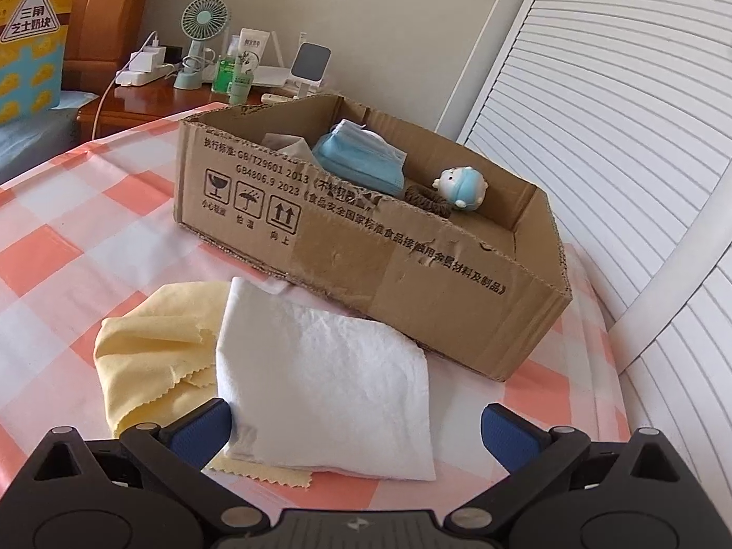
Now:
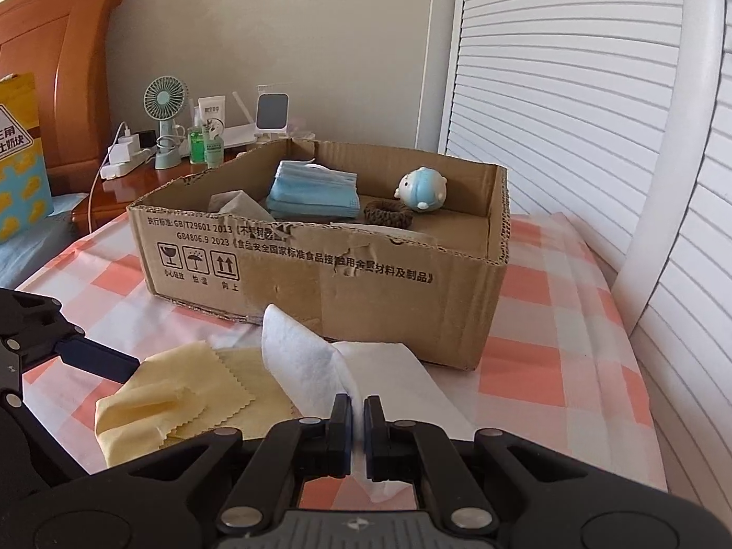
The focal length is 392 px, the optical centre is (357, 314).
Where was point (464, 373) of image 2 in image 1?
[492, 382]
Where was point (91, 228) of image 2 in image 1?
[96, 132]
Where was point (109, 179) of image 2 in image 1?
[123, 85]
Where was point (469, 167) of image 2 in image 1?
[510, 179]
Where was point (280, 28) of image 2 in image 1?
out of view
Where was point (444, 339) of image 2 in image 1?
[490, 348]
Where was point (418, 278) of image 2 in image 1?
[491, 287]
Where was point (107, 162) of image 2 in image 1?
[127, 68]
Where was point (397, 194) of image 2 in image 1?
[436, 184]
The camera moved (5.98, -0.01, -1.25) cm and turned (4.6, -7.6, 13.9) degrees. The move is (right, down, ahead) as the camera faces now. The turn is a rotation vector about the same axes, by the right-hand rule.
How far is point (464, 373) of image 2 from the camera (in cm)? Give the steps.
In image 1: (492, 382)
Lens distortion: too large to triangulate
Depth by eye: about 22.9 cm
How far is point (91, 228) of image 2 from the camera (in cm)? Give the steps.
In image 1: (96, 132)
Lens distortion: too large to triangulate
Depth by eye: about 58.3 cm
